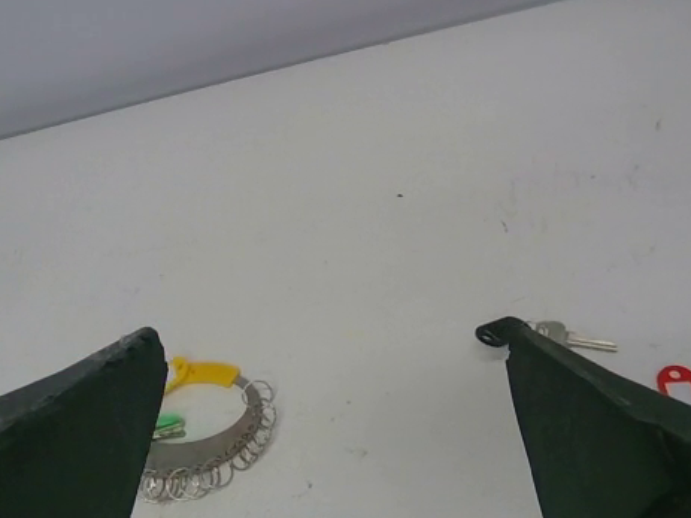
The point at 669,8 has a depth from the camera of 21.5 inches.
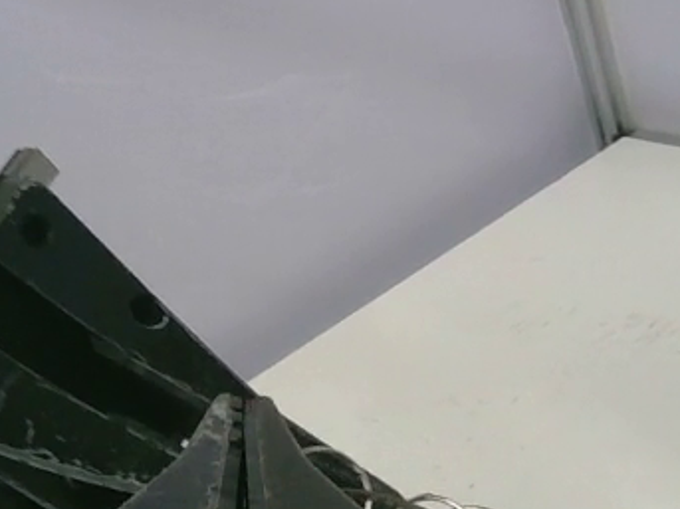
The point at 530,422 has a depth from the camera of 23.6 inches.
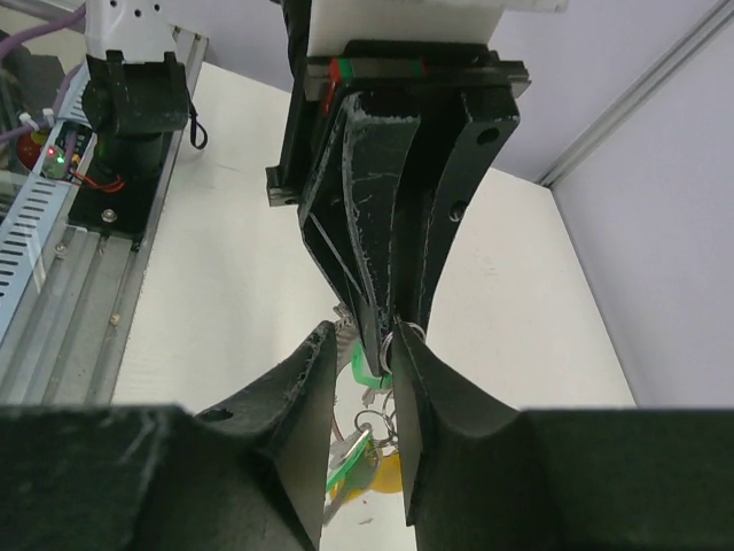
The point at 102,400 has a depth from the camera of 14.6 inches.
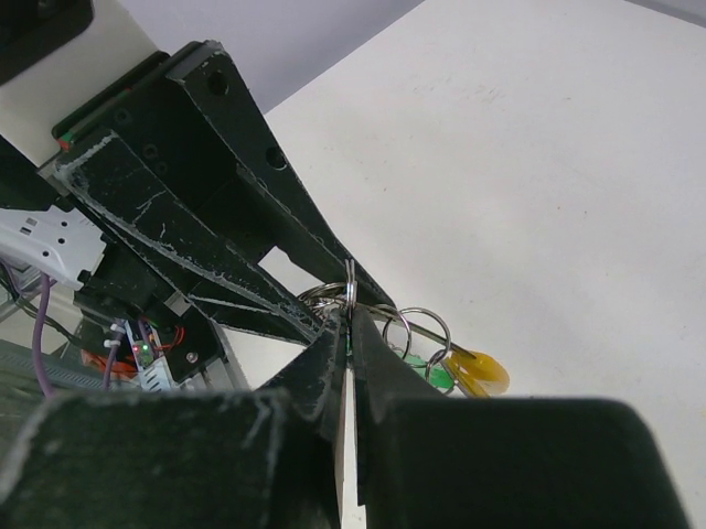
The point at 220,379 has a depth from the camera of 19.8 inches.
